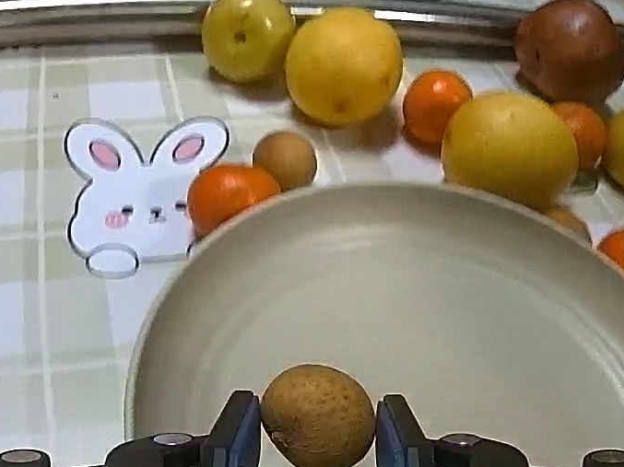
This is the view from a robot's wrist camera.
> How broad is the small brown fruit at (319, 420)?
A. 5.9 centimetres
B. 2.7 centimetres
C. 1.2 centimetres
B
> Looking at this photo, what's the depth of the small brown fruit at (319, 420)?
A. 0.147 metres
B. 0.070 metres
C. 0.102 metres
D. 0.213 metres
A
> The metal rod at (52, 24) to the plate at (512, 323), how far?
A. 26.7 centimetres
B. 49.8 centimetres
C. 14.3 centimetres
A
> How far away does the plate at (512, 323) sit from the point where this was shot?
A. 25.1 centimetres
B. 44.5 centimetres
A
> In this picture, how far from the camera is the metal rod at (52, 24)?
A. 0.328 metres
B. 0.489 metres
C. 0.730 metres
A
